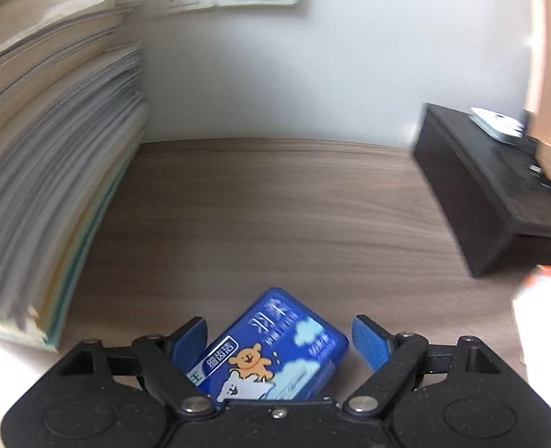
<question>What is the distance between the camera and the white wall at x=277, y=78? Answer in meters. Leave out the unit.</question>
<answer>0.307</answer>
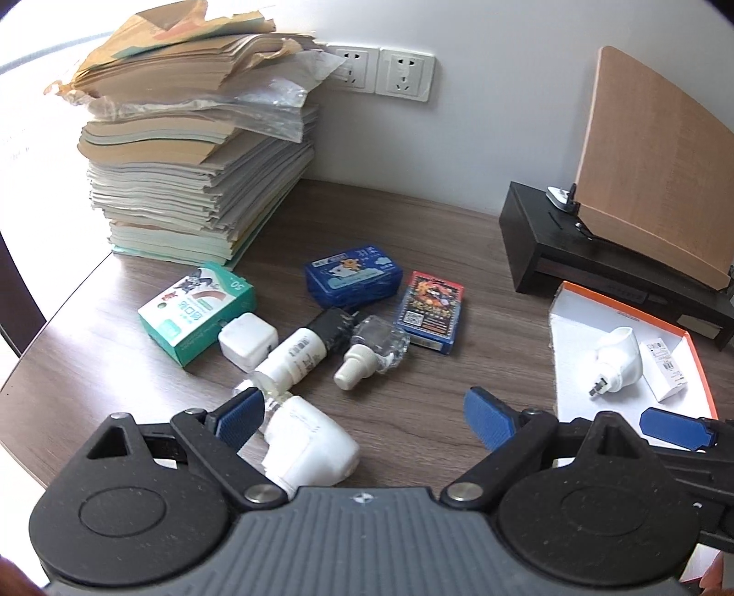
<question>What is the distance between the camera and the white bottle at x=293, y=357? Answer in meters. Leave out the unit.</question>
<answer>0.266</answer>
